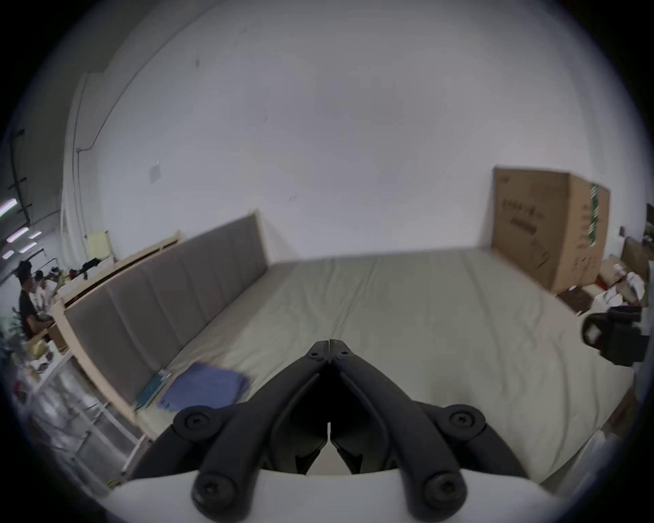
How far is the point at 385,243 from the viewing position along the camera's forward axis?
1.119 metres

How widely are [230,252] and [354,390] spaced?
38.67 inches

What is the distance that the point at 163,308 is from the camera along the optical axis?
0.512 metres

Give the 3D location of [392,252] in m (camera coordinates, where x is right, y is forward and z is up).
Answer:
(0.398, 1.128, 0.063)

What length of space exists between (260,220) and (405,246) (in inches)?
36.89

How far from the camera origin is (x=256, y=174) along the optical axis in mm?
1110

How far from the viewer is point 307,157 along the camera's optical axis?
1016 millimetres

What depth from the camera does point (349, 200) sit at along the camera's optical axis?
3.513 feet

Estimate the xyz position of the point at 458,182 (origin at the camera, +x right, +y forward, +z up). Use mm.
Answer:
(759, 888, 462)

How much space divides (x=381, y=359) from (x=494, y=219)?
1140 mm

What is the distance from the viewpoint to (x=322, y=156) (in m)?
1.001

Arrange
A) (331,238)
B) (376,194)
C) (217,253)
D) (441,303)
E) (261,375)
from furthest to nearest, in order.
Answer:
(331,238), (376,194), (217,253), (441,303), (261,375)

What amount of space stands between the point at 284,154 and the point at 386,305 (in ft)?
3.278

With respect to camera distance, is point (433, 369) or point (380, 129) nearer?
point (433, 369)

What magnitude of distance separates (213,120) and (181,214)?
83.1 centimetres

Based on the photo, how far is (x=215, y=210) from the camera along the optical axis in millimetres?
1267

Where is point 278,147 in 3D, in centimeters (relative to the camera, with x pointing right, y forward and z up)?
(-29.4, 101.8, 69.8)

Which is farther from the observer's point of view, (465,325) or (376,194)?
(376,194)

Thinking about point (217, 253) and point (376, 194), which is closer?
point (217, 253)

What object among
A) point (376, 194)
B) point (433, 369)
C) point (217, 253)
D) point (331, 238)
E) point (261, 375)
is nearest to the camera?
point (433, 369)

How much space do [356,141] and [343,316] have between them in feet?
2.974

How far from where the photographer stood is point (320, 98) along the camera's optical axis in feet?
2.796

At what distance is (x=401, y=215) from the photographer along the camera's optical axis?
1.039 m
